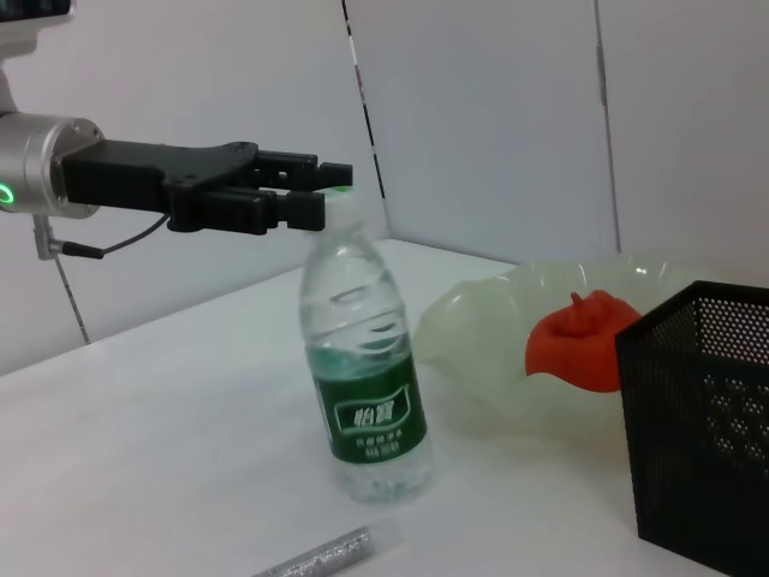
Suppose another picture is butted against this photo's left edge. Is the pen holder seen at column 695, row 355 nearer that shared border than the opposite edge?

no

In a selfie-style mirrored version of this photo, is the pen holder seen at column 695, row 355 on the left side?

yes

